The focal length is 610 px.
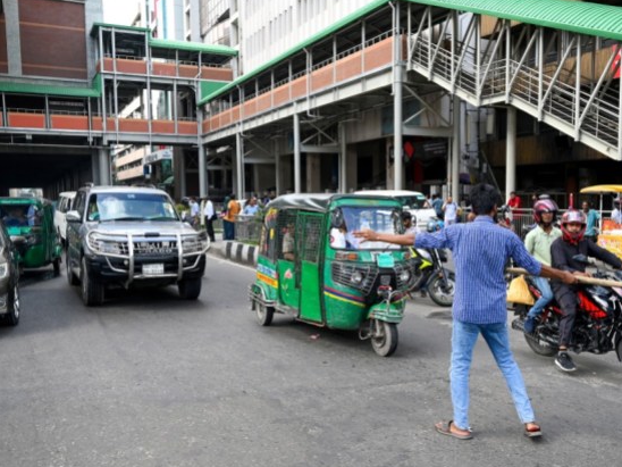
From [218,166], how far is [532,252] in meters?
48.8

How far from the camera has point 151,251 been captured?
31.9 feet

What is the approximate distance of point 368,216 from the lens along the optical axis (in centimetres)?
757

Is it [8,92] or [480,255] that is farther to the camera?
[8,92]

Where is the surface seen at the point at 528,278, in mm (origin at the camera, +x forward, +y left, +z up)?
(6782, -2457, -513)

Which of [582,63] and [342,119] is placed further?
[342,119]

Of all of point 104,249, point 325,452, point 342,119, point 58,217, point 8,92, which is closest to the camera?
point 325,452

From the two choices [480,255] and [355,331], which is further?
[355,331]

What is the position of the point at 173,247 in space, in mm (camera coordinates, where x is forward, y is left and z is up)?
(9876, 2232, -222)

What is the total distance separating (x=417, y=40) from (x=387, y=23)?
491cm

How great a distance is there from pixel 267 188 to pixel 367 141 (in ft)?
53.5

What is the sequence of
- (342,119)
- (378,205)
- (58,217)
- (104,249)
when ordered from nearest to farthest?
(378,205)
(104,249)
(58,217)
(342,119)

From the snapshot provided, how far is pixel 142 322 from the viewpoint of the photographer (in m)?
8.84

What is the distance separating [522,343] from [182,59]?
4849cm

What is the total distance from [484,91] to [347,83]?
20.5 feet

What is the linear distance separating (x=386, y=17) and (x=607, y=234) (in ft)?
51.5

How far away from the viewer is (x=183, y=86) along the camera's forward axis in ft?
165

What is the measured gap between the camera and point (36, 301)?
10.6 m

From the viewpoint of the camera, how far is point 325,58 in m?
34.8

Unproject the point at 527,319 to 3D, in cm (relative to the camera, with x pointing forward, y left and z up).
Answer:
(659, -238, -95)

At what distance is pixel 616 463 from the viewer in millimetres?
3926

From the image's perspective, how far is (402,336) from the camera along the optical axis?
7.84m

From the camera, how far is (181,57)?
2017 inches
